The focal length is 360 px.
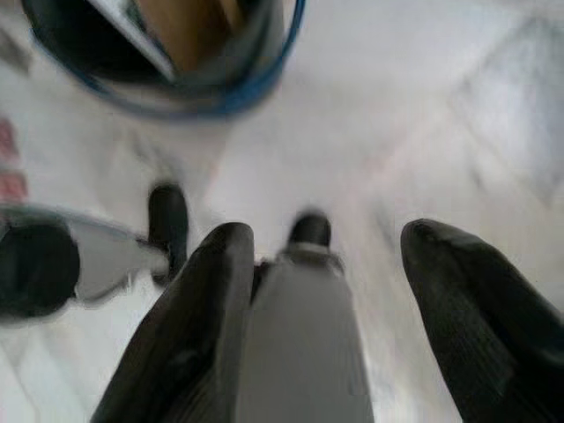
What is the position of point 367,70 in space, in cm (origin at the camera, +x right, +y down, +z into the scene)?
(15.0, -22.9, 60.8)

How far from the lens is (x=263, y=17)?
0.397 metres

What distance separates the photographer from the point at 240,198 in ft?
2.156

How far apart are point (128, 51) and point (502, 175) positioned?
61.7 cm

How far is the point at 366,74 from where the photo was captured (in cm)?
60.9

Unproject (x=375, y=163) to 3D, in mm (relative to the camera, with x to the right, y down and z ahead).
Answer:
(169, -72, 621)

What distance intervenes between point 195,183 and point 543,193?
0.612 m

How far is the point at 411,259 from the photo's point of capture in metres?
0.095

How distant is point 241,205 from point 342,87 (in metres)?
0.275

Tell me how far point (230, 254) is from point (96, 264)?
38.3cm

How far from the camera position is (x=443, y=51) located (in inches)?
23.46

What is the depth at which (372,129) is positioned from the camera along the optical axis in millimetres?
615

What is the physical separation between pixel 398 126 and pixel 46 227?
531mm

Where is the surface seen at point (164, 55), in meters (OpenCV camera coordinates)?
(-0.153, -0.197, 0.473)

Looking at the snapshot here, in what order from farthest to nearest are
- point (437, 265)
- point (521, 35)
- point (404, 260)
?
point (521, 35), point (404, 260), point (437, 265)

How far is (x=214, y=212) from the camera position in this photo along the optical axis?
2.195 ft

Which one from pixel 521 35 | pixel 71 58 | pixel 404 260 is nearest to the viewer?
pixel 404 260

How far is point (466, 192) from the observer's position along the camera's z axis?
0.614m

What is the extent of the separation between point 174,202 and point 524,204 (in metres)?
0.604

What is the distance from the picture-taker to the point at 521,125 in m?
0.595

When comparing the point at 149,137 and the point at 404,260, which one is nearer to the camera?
the point at 404,260

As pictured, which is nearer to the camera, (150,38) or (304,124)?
(150,38)

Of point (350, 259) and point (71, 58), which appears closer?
point (71, 58)
